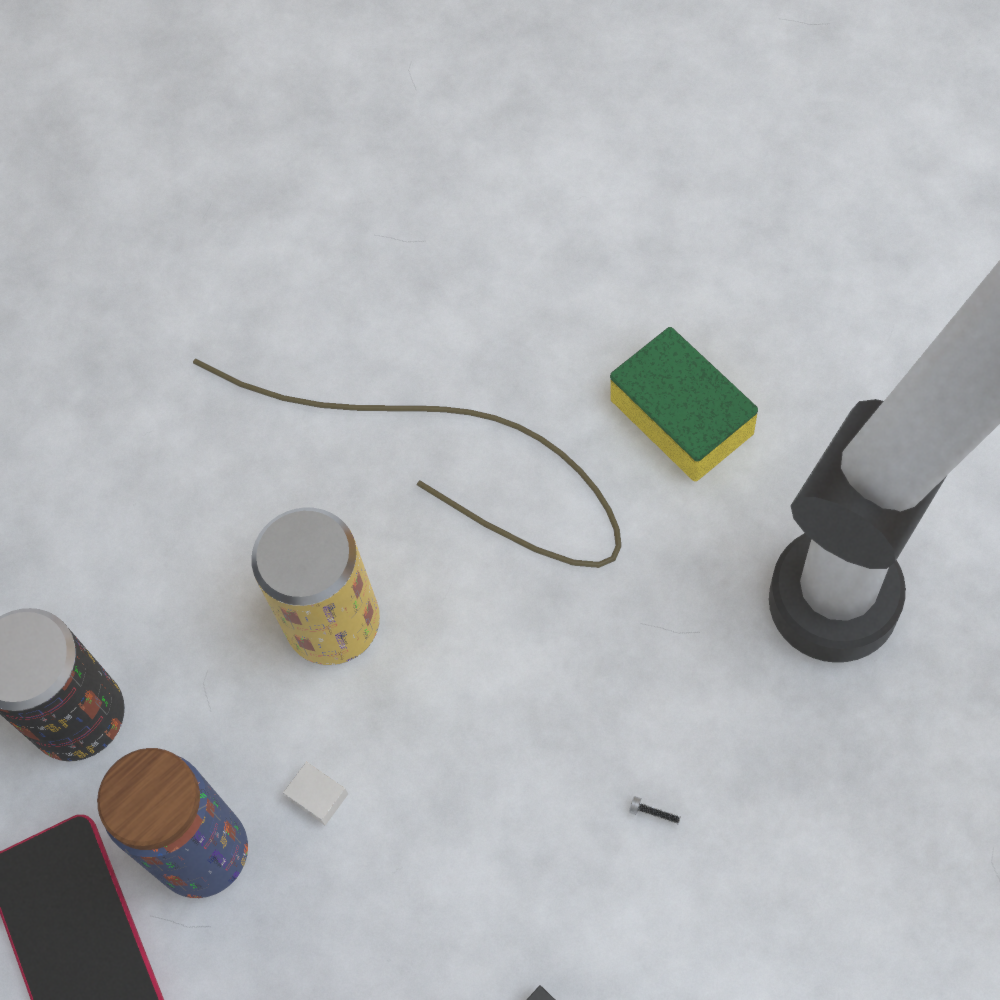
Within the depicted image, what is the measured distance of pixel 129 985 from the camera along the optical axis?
1.044 meters

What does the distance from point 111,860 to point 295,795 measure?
0.128 metres

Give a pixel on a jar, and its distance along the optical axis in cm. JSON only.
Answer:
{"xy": [172, 822], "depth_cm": 94.5}

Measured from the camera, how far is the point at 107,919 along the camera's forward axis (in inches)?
41.83

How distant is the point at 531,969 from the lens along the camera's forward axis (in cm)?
104.1

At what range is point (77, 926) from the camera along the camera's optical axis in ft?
3.484

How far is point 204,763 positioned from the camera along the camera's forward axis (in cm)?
111.0

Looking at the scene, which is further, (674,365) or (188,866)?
(674,365)

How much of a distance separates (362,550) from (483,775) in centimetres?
18.3

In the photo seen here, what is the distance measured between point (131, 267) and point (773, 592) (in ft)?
1.803

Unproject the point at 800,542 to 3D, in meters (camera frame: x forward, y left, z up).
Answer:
(1.111, -0.200, -0.028)

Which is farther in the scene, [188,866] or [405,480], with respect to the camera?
[405,480]

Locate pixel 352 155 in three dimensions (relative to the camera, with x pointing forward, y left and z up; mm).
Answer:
(1307, 116, 270)

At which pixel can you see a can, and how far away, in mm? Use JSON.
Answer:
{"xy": [316, 585], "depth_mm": 1026}

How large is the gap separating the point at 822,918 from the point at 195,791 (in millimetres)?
398

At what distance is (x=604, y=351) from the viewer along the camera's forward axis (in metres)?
1.220

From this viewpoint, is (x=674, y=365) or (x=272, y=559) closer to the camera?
(x=272, y=559)

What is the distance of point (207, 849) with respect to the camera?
3.262ft

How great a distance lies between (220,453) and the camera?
47.46 inches
